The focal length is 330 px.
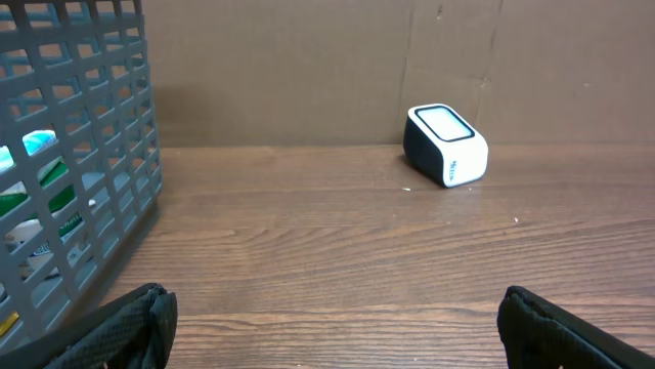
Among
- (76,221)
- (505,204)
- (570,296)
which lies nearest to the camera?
(76,221)

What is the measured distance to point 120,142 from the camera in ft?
0.986

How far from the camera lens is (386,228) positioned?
40.7 cm

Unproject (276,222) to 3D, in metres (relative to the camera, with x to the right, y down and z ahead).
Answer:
(-0.064, 0.047, 0.413)

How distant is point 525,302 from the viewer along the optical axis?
8.3cm

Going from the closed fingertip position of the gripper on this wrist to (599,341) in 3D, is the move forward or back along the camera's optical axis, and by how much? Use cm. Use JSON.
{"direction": "back", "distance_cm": 3.2}

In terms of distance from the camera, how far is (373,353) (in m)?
0.265

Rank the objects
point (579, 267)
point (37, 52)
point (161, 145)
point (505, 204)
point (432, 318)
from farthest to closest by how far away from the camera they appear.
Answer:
1. point (161, 145)
2. point (505, 204)
3. point (579, 267)
4. point (432, 318)
5. point (37, 52)

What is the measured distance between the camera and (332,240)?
1.262 ft

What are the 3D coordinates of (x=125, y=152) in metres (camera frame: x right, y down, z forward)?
(-0.191, -0.031, 0.310)

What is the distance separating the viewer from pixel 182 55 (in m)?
0.548

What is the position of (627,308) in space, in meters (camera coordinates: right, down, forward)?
(0.277, 0.113, 0.305)

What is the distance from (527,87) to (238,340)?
0.621 meters

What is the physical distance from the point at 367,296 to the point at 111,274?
0.251m

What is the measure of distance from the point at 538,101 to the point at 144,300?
2.321 ft

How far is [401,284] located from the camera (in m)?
0.328

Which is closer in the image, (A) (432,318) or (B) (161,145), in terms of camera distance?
(A) (432,318)

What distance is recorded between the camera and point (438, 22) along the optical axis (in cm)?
53.6

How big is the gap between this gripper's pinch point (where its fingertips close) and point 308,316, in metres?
0.216

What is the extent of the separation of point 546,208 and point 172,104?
0.612 metres

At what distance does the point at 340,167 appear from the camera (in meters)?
0.544

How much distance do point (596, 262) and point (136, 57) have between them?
0.532 meters

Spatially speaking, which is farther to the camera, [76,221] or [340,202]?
[340,202]

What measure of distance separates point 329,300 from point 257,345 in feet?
0.244

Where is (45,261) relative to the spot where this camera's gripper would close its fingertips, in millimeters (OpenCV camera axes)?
(-188, 17, 124)

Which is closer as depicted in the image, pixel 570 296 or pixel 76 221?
pixel 76 221

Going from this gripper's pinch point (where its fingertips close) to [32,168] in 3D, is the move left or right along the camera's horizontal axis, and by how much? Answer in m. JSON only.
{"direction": "left", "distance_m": 0.182}
